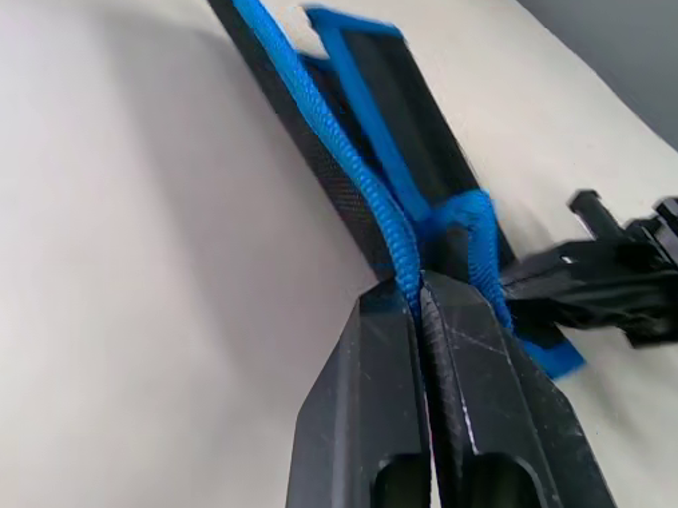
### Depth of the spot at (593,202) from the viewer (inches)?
9.0

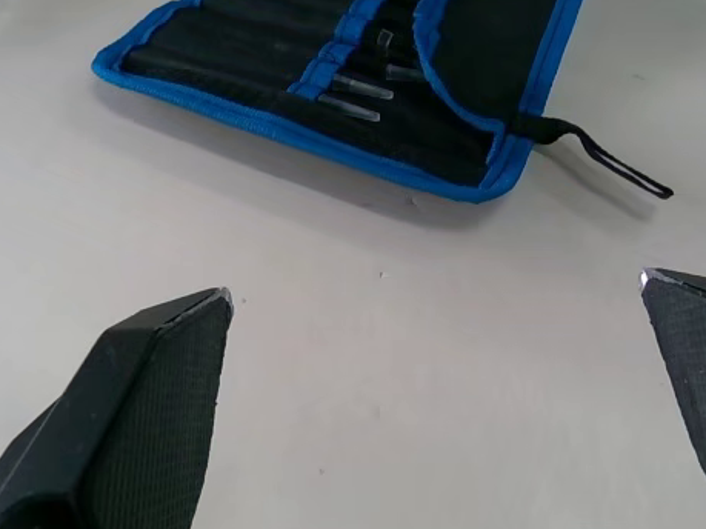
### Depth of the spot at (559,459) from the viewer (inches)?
6.7

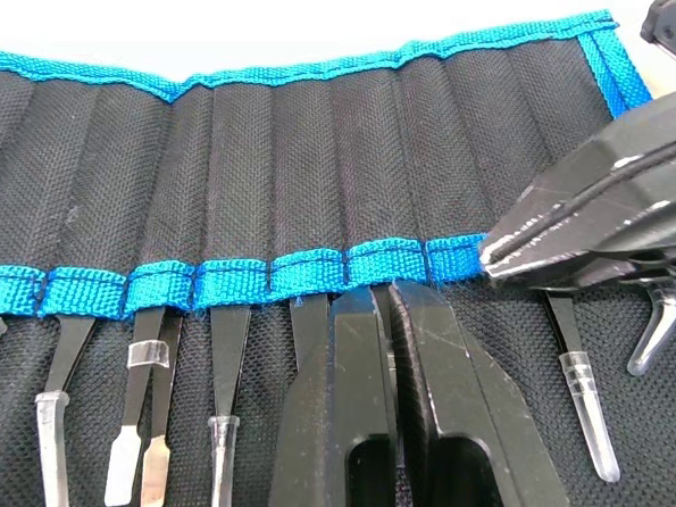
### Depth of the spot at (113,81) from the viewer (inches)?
5.9

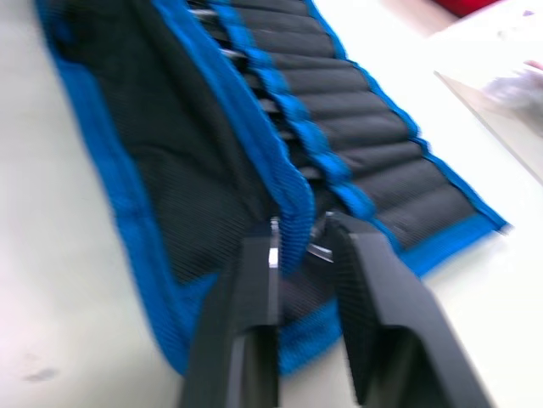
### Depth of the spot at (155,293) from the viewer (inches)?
3.8

